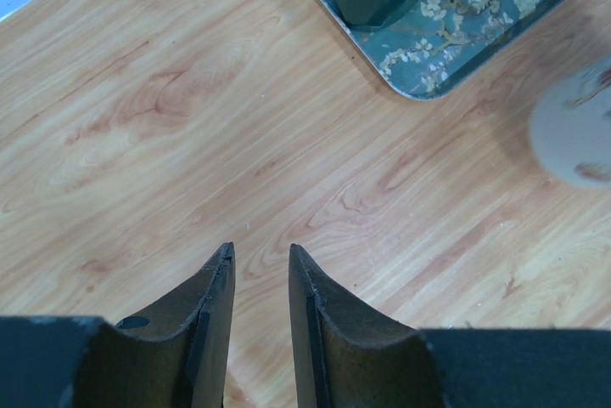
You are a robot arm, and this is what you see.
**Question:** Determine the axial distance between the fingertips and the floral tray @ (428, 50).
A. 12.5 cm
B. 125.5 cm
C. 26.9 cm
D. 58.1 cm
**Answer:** C

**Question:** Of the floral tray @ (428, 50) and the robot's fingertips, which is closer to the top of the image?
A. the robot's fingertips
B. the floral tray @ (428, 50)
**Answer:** B

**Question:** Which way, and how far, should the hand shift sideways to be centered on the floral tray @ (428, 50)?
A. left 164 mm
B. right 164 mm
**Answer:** B

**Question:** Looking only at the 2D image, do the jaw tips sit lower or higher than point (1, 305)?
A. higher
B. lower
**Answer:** A

